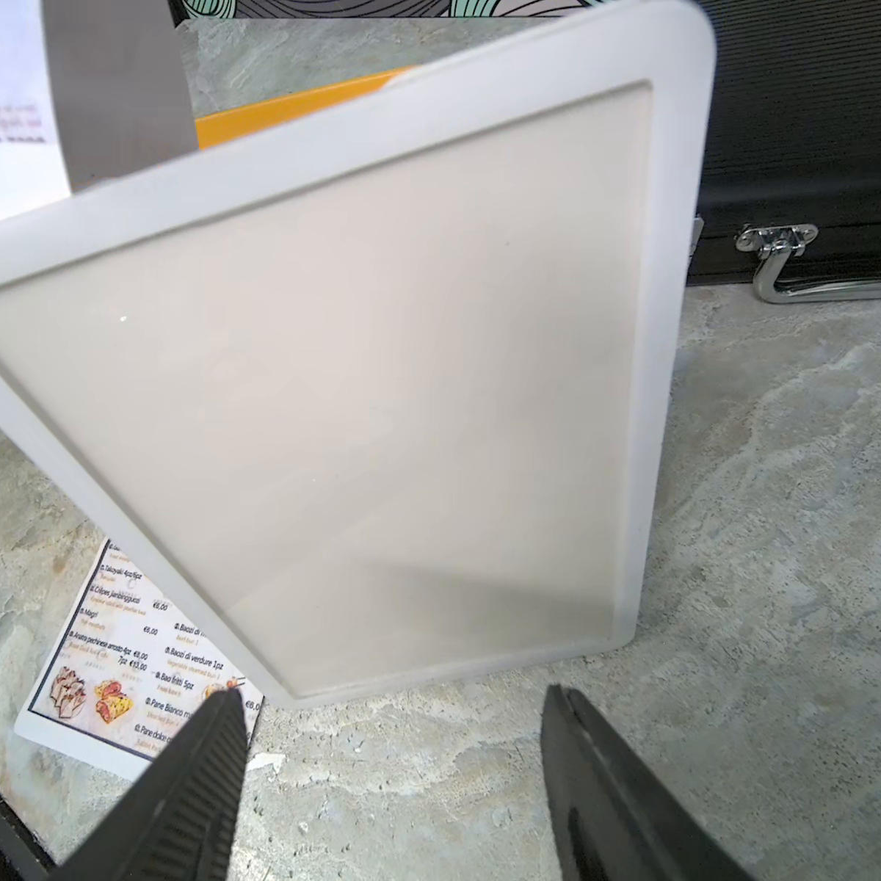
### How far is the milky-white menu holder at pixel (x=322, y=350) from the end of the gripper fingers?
It measures 7.4 cm.

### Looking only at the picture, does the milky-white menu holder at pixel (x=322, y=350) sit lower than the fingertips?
No.

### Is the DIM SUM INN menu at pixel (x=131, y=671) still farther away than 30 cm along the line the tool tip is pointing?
No

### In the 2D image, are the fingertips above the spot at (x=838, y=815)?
Yes.

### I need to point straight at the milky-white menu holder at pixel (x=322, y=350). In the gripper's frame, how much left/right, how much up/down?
The sideways and vertical offset from the gripper's axis to the milky-white menu holder at pixel (x=322, y=350) is 1.4 cm left and 5.3 cm up.

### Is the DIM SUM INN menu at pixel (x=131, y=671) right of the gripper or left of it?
It's left for the DIM SUM INN menu at pixel (x=131, y=671).

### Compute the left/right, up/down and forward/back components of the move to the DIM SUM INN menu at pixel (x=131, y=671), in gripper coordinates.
Measured from the fingertips in the end effector's frame, the DIM SUM INN menu at pixel (x=131, y=671) lies 13.6 cm left, 13.8 cm down and 12.3 cm forward.

